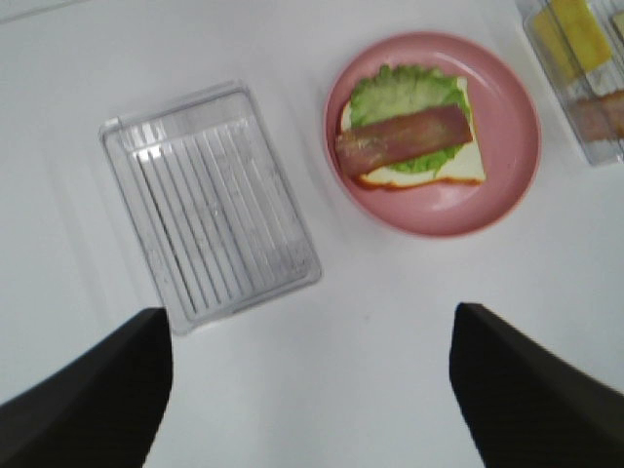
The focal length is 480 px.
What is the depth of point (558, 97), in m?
0.502
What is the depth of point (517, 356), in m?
0.091
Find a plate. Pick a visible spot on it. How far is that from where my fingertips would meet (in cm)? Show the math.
Where the fingertips would meet: pixel (309, 339), depth ≈ 12.1 cm
Plate: pixel (507, 157), depth ≈ 47.6 cm
Forward = object depth − fingertip depth = 47.6 − 12.1 = 35.5 cm
Right of the fingertips ≈ 19.4 cm
Down from the fingertips ≈ -8.6 cm
Total distance = √(forward² + right² + down²) = √(35.5² + 19.4² + (-8.6)²) = 41.4 cm
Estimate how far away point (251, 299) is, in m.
0.440
